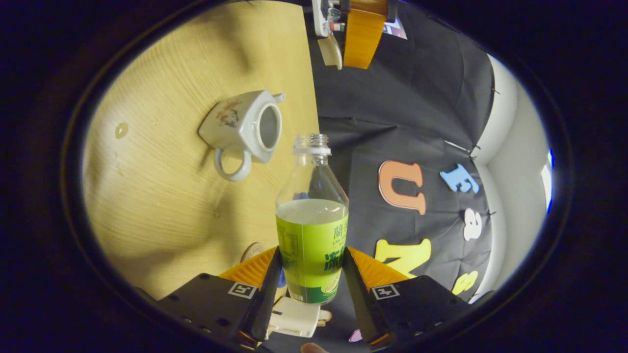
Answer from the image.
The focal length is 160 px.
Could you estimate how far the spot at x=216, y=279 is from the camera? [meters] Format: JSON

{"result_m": 0.061}

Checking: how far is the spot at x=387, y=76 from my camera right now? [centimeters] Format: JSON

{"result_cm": 69.3}

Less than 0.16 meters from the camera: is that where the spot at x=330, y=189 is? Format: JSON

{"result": true}

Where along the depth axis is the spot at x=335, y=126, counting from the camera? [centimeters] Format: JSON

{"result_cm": 96.0}

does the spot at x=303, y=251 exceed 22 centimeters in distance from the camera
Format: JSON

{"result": false}

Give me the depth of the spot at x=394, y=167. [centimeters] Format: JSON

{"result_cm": 80.0}

